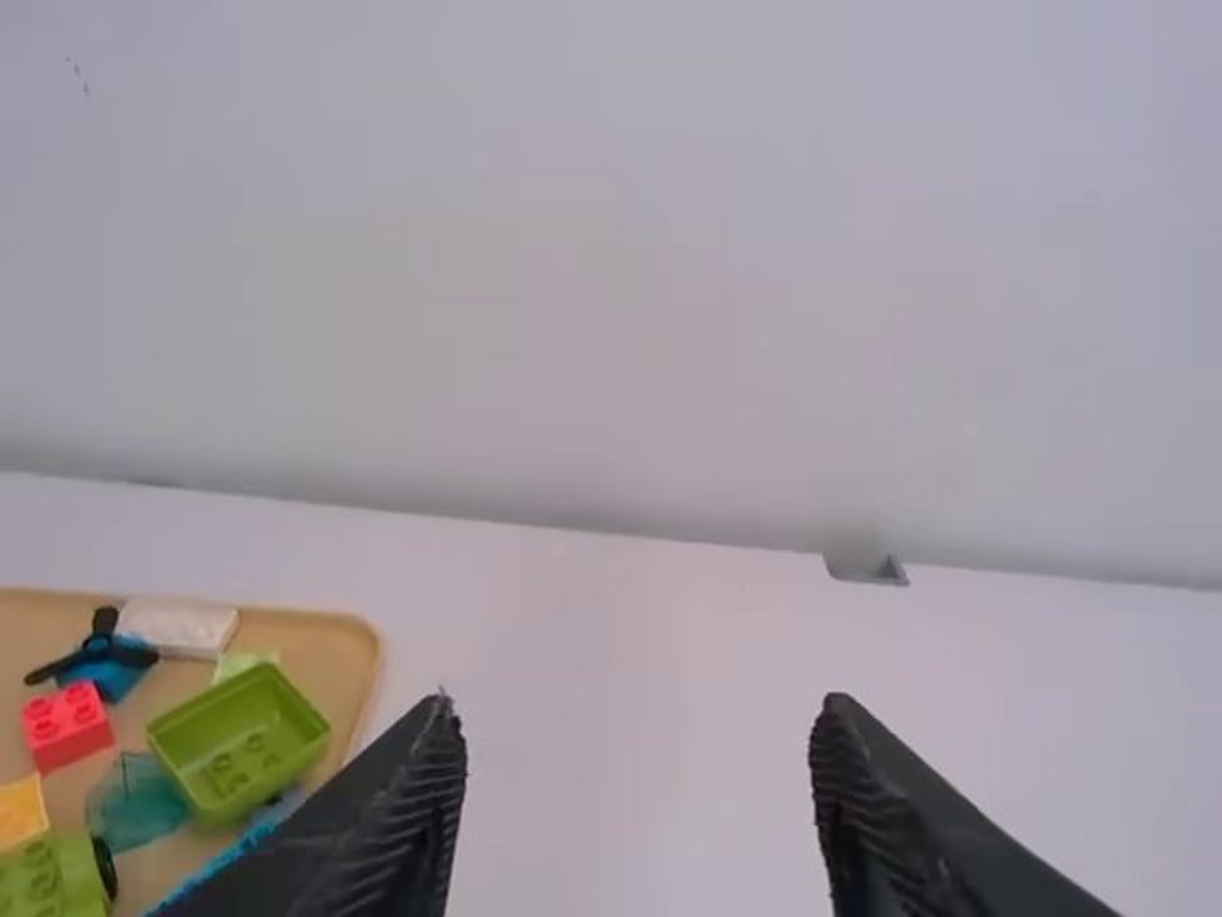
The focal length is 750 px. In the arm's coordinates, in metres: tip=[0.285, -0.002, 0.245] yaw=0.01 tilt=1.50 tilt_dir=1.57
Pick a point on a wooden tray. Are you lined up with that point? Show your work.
Wooden tray: pixel (335, 669)
Where the gripper would land if lowered vertically: below the image
Gap right in the image ≈ -0.140 m
Gap up in the image ≈ 0.258 m
Image right, in the arm's axes = (cos(yaw), sin(yaw)) = (cos(0.01), sin(0.01)) = (1.000, 0.010)
Image up, in the arm's axes = (-sin(yaw), cos(yaw)) = (-0.010, 1.000)
Move = gap right * image right + gap up * image up = -0.140 * (1.000, 0.010) + 0.258 * (-0.010, 1.000) = (-0.143, 0.257) m
Target = tip + move = (0.285, -0.002) + (-0.143, 0.257) = (0.142, 0.255) m
Distance to move = sqrt((-0.143)^2 + 0.257^2) = 0.294 m
Lined up (within 0.02 m)? 0.294 >= 0.02, so no
